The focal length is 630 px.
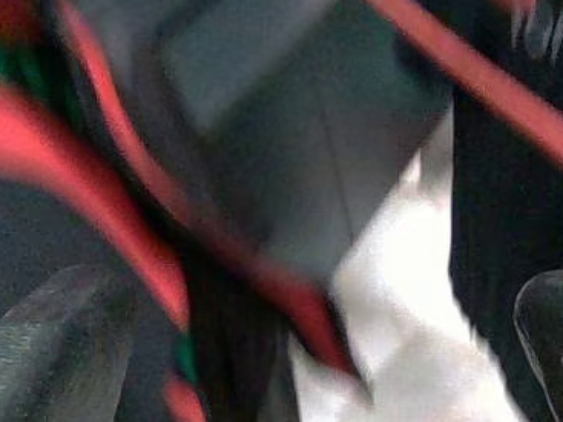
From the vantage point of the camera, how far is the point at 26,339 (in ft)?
0.23

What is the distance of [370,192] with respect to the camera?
900 mm

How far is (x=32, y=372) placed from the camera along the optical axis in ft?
0.22

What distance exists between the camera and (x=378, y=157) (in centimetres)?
89.3

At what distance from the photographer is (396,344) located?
3.270 ft

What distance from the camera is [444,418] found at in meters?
0.89

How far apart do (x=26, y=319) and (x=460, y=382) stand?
930mm

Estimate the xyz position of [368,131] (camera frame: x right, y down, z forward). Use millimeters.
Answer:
(119, -108, 862)

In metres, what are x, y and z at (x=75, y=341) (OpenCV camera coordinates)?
(-0.025, 0.016, 0.075)

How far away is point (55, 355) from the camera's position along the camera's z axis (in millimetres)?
70

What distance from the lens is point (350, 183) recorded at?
854 mm

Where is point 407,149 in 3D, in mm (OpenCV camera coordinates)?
(190, -91, 952)

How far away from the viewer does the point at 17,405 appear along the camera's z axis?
0.06 metres
